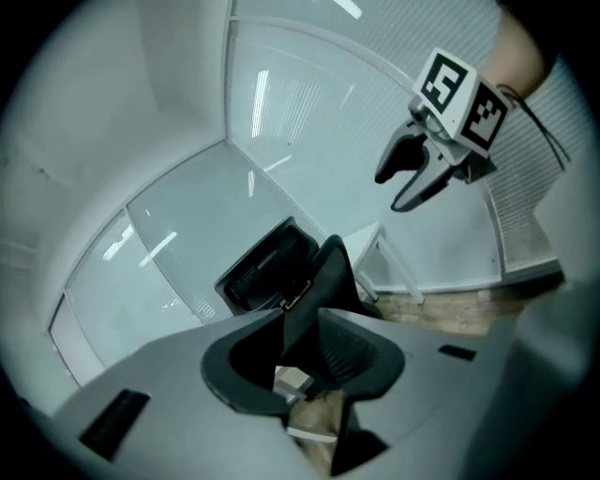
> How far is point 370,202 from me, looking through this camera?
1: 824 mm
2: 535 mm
1
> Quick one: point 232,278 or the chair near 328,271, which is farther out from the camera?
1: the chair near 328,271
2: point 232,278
1
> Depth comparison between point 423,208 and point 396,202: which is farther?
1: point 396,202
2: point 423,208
2
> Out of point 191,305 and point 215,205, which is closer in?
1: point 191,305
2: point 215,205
1
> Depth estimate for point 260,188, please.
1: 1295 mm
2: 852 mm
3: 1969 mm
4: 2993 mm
1
